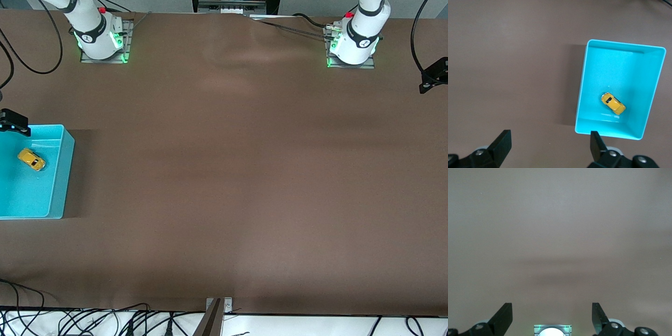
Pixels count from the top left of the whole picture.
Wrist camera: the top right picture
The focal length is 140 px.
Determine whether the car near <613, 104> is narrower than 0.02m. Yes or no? no
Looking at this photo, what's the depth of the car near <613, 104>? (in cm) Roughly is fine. 52cm
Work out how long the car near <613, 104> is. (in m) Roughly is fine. 0.10m
